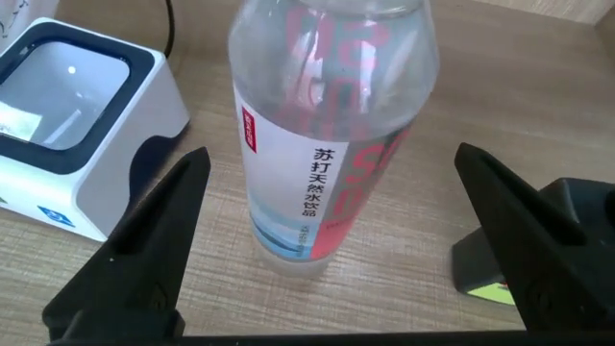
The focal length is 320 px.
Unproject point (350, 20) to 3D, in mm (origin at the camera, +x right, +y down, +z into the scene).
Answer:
(9, -33, 68)

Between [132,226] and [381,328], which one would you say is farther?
[381,328]

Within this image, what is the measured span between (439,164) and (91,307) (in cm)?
24.7

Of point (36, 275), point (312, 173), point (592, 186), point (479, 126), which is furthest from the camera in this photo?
point (479, 126)

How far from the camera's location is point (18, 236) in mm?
195

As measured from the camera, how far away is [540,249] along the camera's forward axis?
76 millimetres

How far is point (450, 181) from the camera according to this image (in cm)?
24.8

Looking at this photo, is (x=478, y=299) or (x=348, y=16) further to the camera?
(x=478, y=299)

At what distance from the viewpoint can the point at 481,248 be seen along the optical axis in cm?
18.7

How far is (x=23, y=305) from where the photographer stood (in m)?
0.177

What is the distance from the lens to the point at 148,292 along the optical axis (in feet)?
0.236

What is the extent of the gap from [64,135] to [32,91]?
0.036 metres

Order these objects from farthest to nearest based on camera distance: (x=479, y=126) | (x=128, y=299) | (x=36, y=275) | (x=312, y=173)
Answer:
(x=479, y=126)
(x=36, y=275)
(x=312, y=173)
(x=128, y=299)

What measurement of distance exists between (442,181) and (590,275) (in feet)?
0.612

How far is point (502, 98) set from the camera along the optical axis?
1.000 feet

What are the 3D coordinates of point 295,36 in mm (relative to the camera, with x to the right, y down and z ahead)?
(-3, -31, 71)

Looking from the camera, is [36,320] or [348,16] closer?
[348,16]

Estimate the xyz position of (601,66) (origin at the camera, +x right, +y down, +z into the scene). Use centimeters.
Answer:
(32.5, -11.6, 34.5)

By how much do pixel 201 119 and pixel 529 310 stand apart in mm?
231

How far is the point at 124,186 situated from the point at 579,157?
36.6cm

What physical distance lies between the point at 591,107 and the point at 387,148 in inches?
13.68

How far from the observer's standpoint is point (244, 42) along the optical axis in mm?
78

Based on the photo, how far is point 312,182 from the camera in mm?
97
